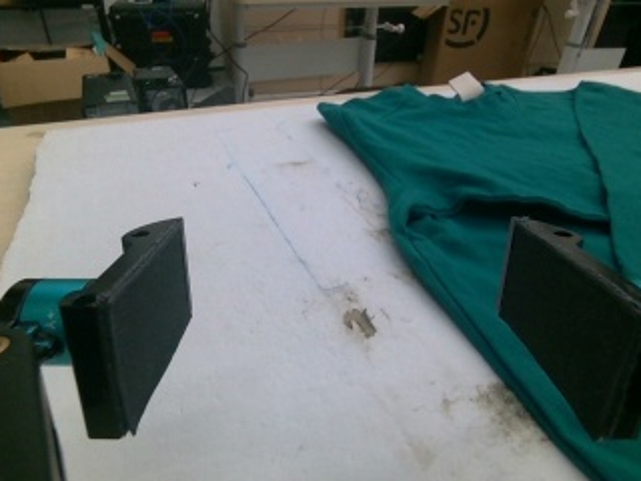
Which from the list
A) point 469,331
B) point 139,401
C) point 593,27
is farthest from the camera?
point 593,27

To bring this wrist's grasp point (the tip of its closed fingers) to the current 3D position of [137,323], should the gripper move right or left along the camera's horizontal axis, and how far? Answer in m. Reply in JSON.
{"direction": "left", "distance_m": 0.039}

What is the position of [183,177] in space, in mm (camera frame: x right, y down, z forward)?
(-91, -42, 286)

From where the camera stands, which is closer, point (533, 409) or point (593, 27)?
point (533, 409)

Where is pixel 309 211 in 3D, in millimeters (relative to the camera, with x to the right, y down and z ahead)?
(-7, -17, 256)

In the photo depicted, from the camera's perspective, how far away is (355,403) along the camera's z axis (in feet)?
0.49

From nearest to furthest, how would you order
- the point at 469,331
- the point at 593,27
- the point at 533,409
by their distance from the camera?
the point at 533,409
the point at 469,331
the point at 593,27

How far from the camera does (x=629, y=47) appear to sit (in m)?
2.07

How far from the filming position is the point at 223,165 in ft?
0.99

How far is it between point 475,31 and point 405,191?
2.61 m

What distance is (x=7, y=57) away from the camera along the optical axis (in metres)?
2.00

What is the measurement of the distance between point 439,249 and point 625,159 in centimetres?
20.9

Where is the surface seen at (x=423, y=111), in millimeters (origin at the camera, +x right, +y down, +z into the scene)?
(92, -115, 391)

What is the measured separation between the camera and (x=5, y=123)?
2.06 meters

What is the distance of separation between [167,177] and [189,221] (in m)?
0.06

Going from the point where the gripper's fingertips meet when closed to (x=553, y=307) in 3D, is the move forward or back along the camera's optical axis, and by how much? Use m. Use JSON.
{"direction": "back", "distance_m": 0.024}

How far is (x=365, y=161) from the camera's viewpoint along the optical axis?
0.30 meters

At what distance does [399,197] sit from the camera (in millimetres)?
248

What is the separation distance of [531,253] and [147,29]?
8.785 ft

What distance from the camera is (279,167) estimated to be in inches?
11.90

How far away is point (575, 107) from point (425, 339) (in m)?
0.37

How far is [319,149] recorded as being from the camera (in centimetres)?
33.1

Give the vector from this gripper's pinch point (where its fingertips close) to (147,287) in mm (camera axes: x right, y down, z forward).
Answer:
(-39, 7, -31)

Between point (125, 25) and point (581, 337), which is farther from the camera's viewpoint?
point (125, 25)

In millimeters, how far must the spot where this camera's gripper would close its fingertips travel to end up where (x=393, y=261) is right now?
112

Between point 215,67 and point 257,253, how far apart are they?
2434 mm

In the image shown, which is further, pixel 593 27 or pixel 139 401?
pixel 593 27
